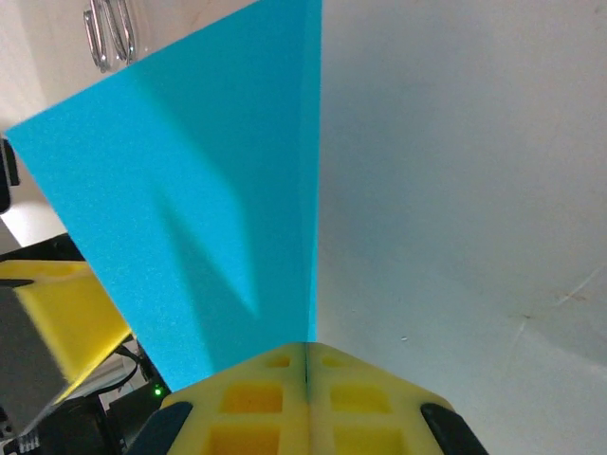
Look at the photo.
Prompt: What's the distance between the spot at x=131, y=314 and the spot at x=567, y=49? Give it in centimeters. Round it.
Response: 14 centimeters

Prompt: Which object lies further away from the lens, the spot at x=326, y=285 or the spot at x=553, y=429?
Response: The spot at x=326, y=285

Prompt: Is the camera more than 30 centimeters away from the spot at x=131, y=314?
Response: No

Prompt: Give the 3D distance separating the spot at x=149, y=425 and the spot at x=202, y=75. Give it in centimeters. Round it.
Response: 9 centimeters

Prompt: Not the pixel distance, the real one: how far is the spot at x=498, y=60 from the spot at x=553, y=429? Give it in centimeters. Round it.
Response: 9 centimeters

